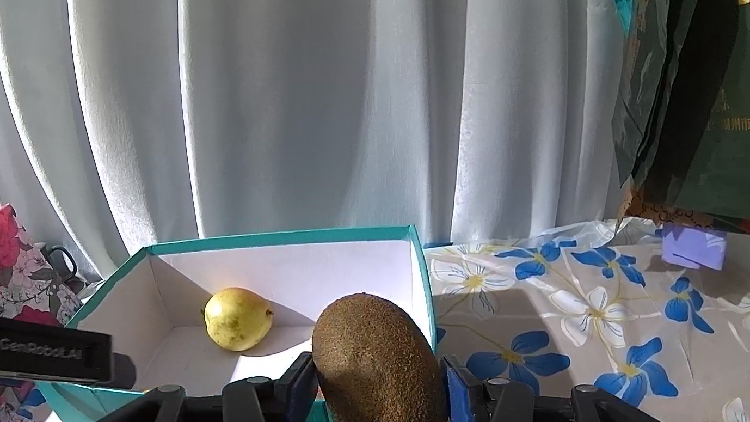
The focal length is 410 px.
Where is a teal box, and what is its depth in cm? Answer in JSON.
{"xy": [148, 306], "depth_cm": 38.6}
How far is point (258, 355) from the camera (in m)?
0.384
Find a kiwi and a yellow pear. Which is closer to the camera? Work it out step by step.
Kiwi: at (381, 387), depth: about 11.4 cm
Yellow pear: at (239, 318), depth: about 36.5 cm
Comparison: 11.4 < 36.5
Closer to the camera: kiwi
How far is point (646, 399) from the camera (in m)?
0.280
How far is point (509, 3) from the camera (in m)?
0.387
